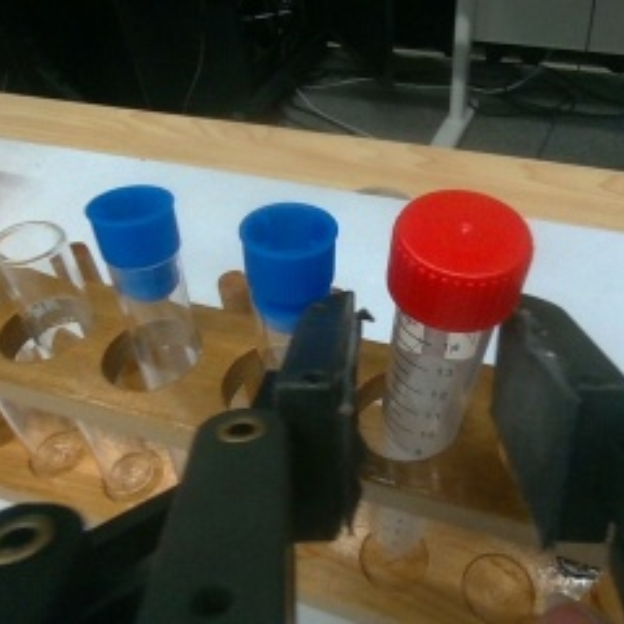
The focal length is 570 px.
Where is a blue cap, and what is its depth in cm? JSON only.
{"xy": [289, 230], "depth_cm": 9.4}
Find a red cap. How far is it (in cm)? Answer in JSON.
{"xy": [461, 240], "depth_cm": 7.2}
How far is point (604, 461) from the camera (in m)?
0.072
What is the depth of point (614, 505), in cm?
7.4
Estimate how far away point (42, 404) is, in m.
0.126
